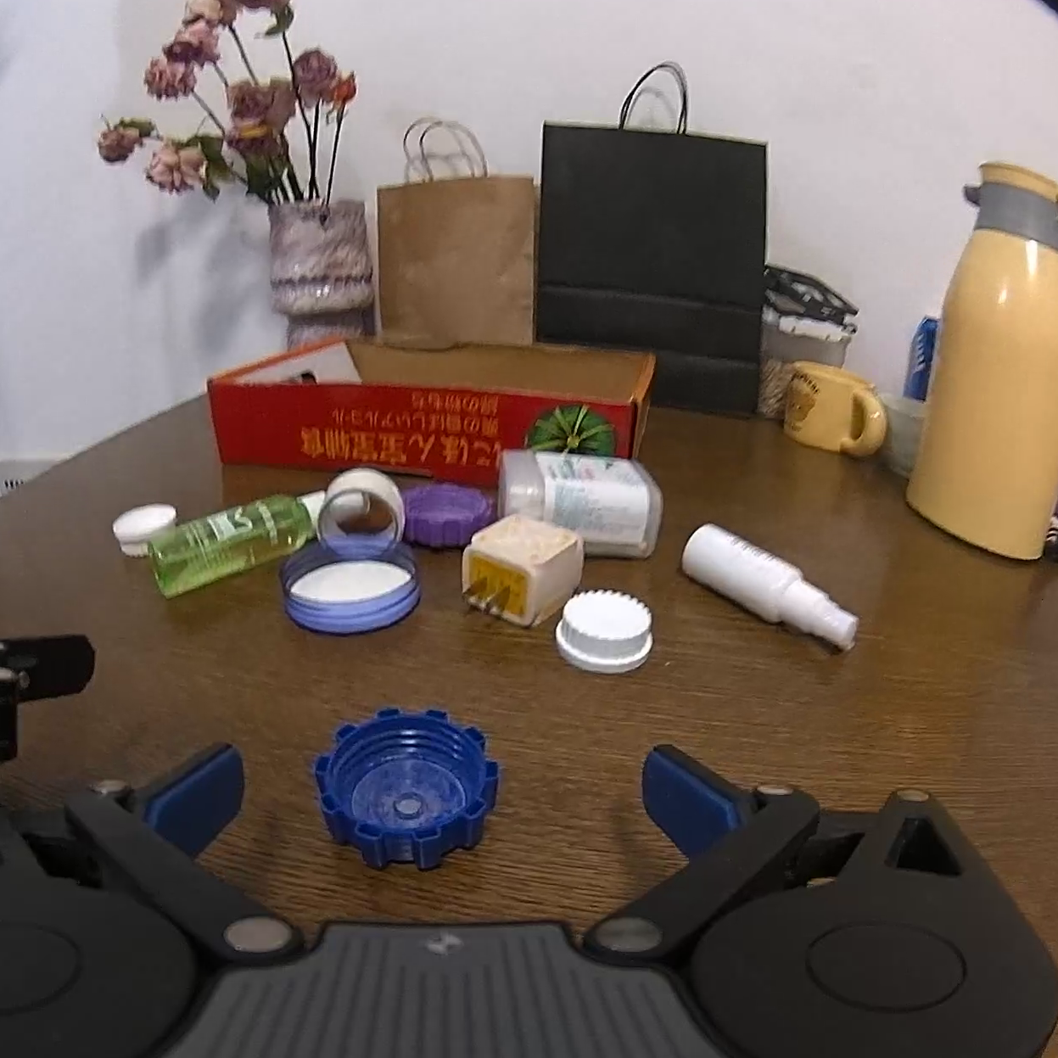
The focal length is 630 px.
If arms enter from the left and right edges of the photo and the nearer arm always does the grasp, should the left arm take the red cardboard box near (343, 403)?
yes
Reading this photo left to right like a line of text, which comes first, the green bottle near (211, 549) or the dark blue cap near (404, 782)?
the green bottle
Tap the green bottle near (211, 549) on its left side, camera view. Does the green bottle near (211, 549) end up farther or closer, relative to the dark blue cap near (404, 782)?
closer
